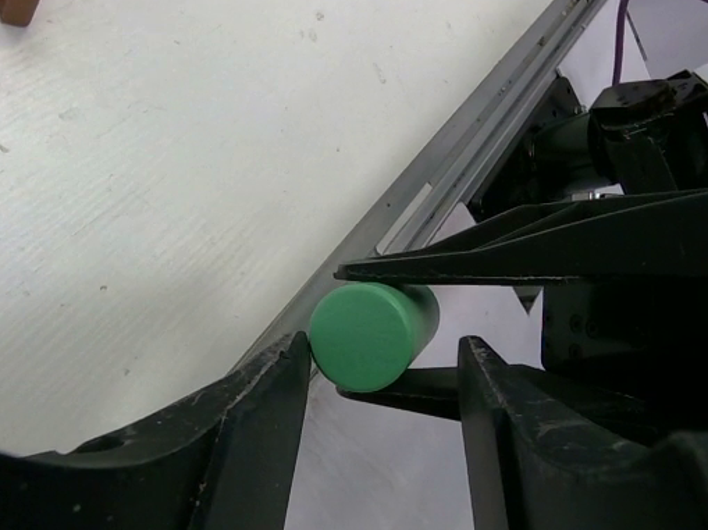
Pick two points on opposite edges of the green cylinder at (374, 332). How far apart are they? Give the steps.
Real size ≈ 2.9 cm
Edges: (374, 284), (374, 391)
Size in pixels = 391 − 284 = 107 px
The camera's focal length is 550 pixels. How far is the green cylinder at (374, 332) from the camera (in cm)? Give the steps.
Depth = focal length × real size / size in pixels = 550 × 2.9 / 107 = 14.9 cm
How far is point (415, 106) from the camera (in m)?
0.380
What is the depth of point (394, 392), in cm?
15.8
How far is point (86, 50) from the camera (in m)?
0.238
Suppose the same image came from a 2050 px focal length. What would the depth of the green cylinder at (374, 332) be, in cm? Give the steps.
Depth = focal length × real size / size in pixels = 2050 × 2.9 / 107 = 55.6 cm
